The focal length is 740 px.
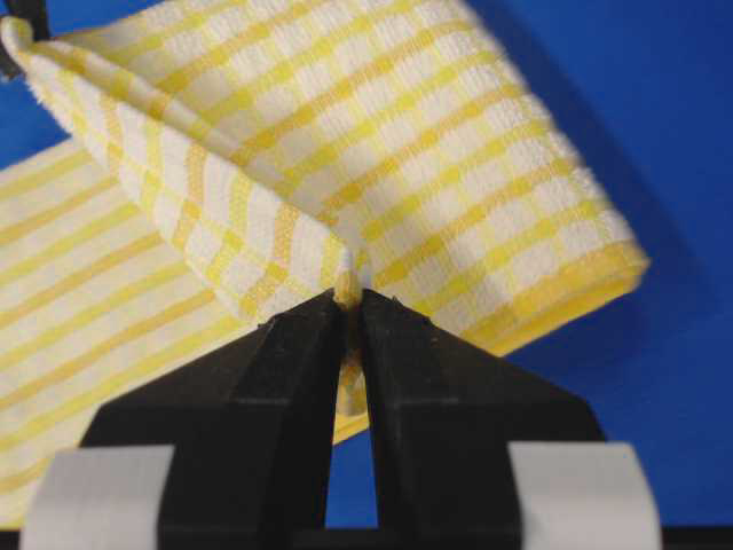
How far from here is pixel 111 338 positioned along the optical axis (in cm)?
23.0

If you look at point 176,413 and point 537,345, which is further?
point 537,345

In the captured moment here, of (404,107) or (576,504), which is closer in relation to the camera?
(576,504)

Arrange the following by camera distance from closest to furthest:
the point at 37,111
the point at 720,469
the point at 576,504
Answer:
the point at 576,504, the point at 720,469, the point at 37,111

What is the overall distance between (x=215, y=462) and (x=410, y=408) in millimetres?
23

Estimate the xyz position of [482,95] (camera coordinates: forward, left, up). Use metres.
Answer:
(0.230, -0.037, 0.059)

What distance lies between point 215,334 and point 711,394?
0.140 metres

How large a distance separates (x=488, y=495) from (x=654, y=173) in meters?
0.172

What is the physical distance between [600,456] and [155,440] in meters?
0.047

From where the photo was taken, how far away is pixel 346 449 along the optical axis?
0.215m

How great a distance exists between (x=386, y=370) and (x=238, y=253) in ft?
0.388

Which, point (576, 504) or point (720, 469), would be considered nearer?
point (576, 504)

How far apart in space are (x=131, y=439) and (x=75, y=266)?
17.5 centimetres

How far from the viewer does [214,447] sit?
0.079m

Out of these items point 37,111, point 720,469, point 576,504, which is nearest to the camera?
point 576,504

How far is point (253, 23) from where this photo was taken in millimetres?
245

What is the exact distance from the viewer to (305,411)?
0.096 m

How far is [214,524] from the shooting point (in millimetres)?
76

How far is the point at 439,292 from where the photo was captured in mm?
213

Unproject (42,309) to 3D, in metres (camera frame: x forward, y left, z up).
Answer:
(0.237, 0.102, -0.008)

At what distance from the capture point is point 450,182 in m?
0.223

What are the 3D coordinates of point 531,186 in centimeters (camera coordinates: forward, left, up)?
(21.8, -5.0, 2.9)

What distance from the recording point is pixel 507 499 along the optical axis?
7.7 centimetres
